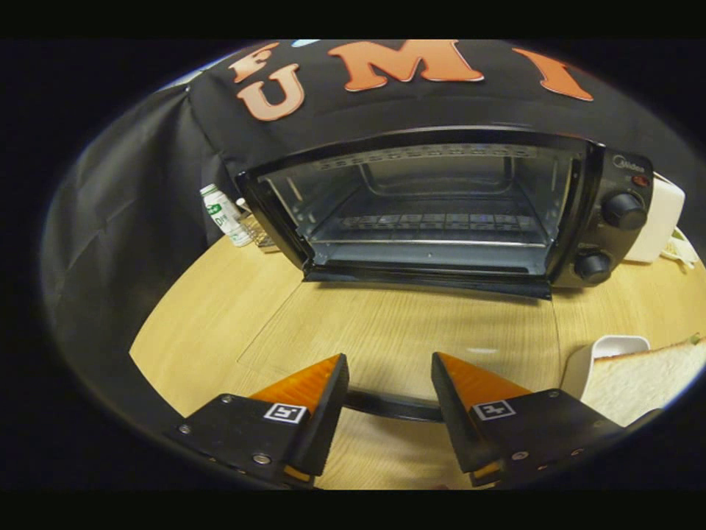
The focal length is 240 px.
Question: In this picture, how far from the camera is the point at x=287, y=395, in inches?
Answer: Roughly 3.7 in.

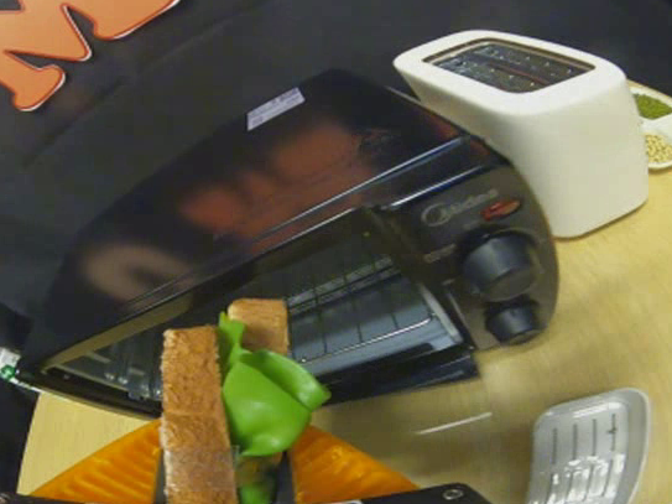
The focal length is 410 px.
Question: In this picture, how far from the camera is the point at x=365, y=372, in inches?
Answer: Roughly 11.0 in.

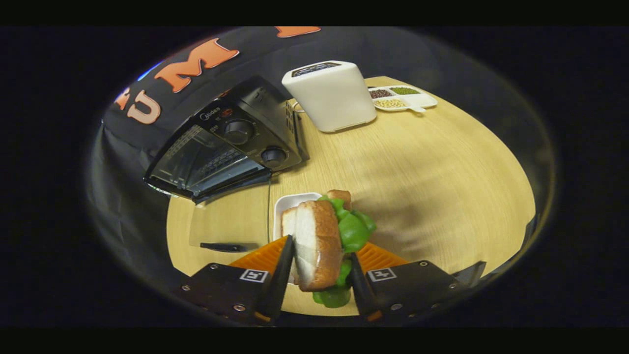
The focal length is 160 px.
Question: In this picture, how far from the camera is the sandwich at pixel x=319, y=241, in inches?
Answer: Roughly 3.9 in.

